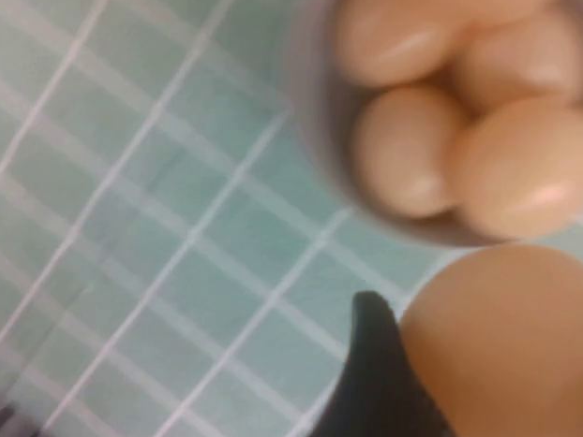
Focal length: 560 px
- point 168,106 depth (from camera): 10.4 in
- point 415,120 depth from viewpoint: 8.1 in
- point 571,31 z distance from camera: 7.7 in
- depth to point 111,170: 10.7 in
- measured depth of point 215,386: 11.0 in
